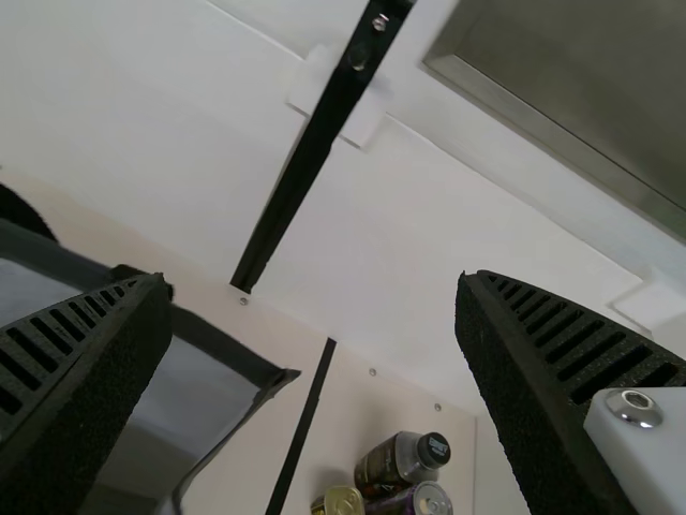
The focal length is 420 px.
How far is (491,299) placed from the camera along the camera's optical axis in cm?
9.9

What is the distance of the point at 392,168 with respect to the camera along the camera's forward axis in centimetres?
51.8

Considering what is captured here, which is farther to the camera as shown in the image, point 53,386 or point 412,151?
point 412,151

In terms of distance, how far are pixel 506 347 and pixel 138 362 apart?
0.266 ft

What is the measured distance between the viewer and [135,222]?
682 mm

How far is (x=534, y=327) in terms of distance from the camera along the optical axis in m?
0.090

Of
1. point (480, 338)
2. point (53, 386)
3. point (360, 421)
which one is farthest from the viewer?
point (360, 421)

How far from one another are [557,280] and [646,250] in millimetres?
216

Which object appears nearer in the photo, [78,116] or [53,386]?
[53,386]

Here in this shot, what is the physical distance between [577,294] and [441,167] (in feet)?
0.871

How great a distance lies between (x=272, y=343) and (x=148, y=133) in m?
0.364

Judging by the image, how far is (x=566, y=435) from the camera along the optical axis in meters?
0.063

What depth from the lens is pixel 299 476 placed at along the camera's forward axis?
580 millimetres

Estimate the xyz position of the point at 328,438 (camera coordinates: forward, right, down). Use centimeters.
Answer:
(63.4, -2.3, 27.4)

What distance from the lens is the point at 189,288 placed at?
0.680 metres

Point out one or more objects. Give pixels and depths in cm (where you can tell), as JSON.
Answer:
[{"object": "black strip", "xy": [300, 429], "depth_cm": 62.3}, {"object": "gold tin", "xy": [338, 501]}]

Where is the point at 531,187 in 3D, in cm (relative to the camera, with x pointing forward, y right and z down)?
(66.0, 29.5, -10.9)

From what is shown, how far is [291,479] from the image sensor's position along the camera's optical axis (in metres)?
0.573
